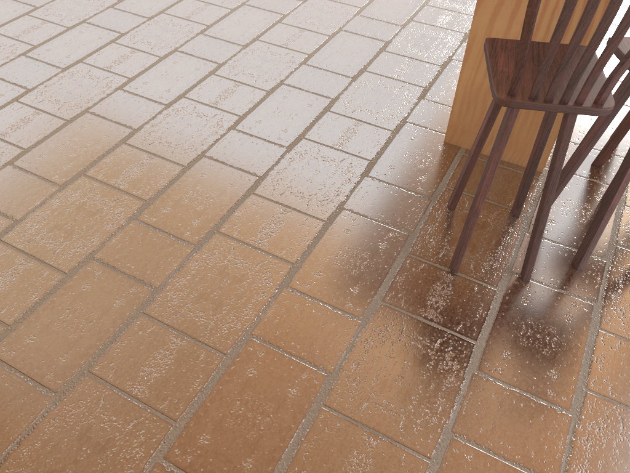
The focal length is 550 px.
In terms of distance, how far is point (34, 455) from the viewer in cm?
180

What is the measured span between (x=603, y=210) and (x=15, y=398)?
7.69 feet

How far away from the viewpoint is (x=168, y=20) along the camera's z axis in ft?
12.9

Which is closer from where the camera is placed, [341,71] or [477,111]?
[477,111]

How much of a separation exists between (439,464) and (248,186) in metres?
1.55

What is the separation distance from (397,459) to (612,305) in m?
1.15

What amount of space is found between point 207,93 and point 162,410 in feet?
6.63

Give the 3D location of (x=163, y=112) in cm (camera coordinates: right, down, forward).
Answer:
(-87, -72, 315)

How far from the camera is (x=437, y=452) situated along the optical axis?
72.0 inches

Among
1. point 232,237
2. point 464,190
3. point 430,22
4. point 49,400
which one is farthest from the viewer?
point 430,22

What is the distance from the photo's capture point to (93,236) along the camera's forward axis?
247cm

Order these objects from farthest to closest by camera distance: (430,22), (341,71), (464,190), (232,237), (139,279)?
(430,22), (341,71), (464,190), (232,237), (139,279)

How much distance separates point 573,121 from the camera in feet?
6.13

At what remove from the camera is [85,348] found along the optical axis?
81.7 inches

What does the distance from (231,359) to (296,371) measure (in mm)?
249

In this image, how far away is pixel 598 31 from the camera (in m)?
1.52

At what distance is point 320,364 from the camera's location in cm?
205

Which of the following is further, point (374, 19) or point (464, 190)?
point (374, 19)

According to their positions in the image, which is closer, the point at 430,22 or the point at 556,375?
the point at 556,375

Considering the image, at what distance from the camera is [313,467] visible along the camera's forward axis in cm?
179

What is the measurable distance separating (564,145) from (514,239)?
67 centimetres

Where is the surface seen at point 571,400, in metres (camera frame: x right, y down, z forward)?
(0.92, 0.59, 1.97)

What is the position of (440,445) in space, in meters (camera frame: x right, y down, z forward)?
(0.43, 0.71, 1.84)
